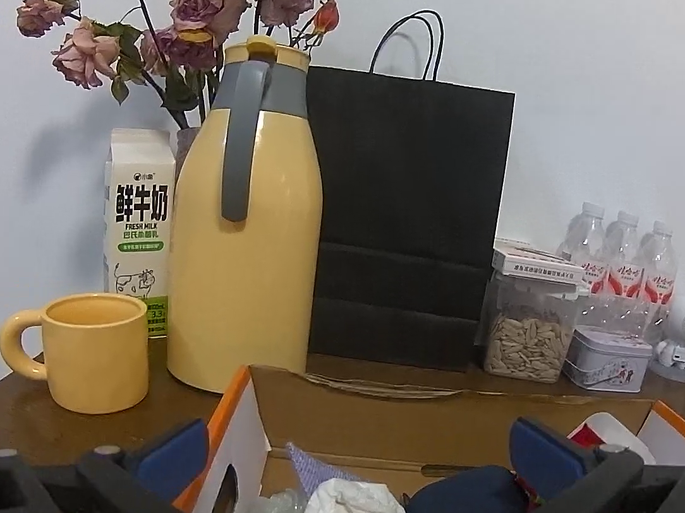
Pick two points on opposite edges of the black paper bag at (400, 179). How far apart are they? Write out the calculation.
Actual size ≈ 33.1 cm
Edge pixels: (377, 362), (413, 78)
Size in the image = √((413 - 377)² + (362 - 78)²) = 286 px
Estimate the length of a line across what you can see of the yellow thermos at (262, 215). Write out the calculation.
Actual size ≈ 13.4 cm
Edge pixels: (173, 207), (321, 221)
Size in the image = √((321 - 173)² + (221 - 207)²) = 149 px
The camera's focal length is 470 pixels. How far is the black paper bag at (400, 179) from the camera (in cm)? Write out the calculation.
Depth = focal length · actual size / size in the image = 470 · 33.1 / 286 = 54.4 cm
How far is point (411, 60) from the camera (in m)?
0.574
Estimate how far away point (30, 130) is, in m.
0.597
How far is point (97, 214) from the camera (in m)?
0.634
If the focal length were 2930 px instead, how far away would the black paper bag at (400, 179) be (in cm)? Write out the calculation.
Depth = focal length · actual size / size in the image = 2930 · 33.1 / 286 = 339.1 cm
